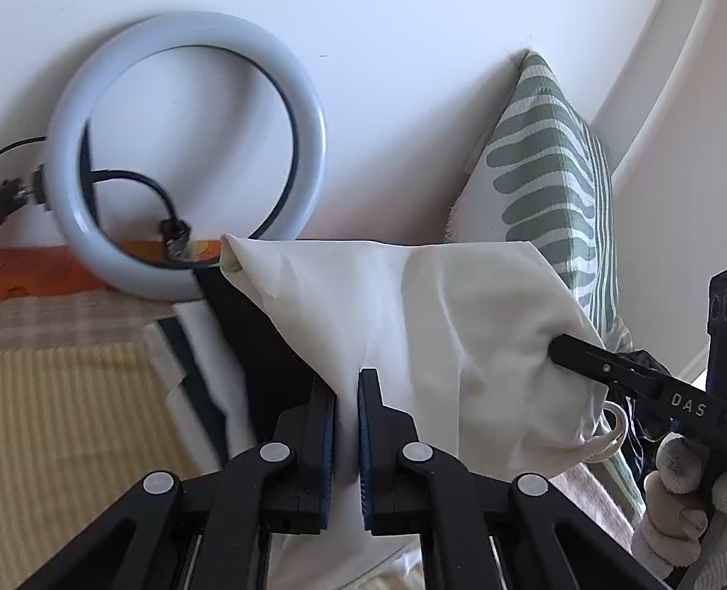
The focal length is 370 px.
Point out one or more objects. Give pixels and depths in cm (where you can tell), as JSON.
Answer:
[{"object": "folded white garment", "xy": [439, 326], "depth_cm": 16.9}, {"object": "ring light", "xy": [187, 156]}]

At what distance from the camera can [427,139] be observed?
1.619ft

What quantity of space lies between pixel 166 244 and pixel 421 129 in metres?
0.357

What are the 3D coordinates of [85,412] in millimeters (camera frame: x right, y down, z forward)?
(-182, 80, 187)

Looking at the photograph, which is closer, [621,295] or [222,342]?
[222,342]

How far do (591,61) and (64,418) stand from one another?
0.998m

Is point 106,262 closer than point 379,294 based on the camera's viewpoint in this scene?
No

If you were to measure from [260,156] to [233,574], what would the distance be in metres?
0.366

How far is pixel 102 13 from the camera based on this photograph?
0.163m

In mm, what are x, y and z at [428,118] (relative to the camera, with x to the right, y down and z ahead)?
(91, -239, 464)

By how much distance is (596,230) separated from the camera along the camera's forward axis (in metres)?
0.694

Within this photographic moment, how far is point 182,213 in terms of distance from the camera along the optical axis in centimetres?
33.6

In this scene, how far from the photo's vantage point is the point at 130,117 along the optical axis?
237 mm

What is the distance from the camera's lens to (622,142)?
2.561 feet

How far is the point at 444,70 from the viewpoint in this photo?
16.26 inches

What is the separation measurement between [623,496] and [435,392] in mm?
504

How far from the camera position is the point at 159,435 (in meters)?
0.208

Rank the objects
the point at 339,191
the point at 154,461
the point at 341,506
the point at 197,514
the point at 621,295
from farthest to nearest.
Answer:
the point at 621,295
the point at 339,191
the point at 154,461
the point at 341,506
the point at 197,514
